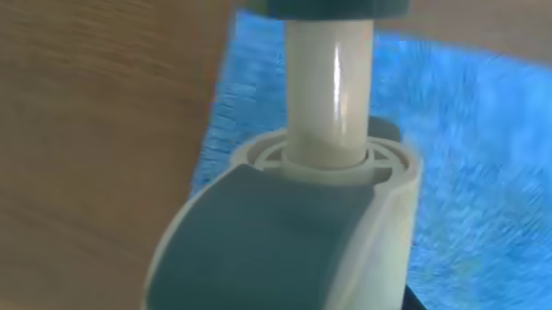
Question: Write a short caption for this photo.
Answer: A pale and dark grey-green plastic device with a cylindrical shaft sits in front of a fuzzy blue surface.

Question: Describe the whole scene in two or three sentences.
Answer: A plastic object with a pale cylindrical shaft and dark grey-green panels fills the centre of the view. Behind it is a fuzzy blue textile, with a plain brown surface to the left and at the upper right.

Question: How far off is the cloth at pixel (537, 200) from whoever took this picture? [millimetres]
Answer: approx. 253 millimeters

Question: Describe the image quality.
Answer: Soft and blurry, with low detail.

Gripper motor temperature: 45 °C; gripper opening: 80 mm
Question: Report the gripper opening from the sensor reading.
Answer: The gripper opening is 80 mm.

